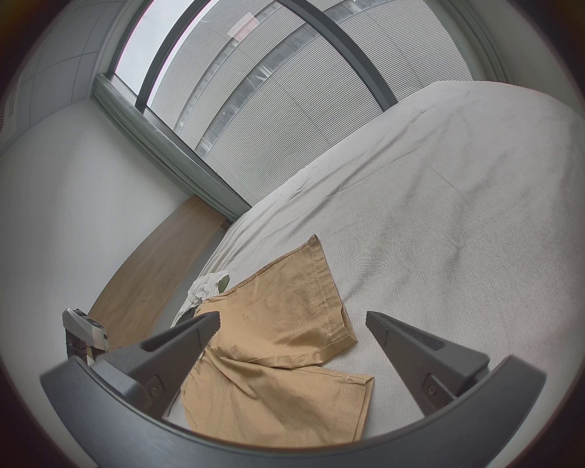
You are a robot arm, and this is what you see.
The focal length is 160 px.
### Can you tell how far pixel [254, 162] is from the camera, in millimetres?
about 1194 millimetres

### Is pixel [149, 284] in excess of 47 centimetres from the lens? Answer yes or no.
yes

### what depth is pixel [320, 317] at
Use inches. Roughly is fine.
about 8 inches

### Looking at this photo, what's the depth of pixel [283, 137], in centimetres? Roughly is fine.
about 103 centimetres

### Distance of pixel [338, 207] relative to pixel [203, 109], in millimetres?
about 1390 millimetres

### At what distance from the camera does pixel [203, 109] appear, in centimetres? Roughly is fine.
about 96 centimetres

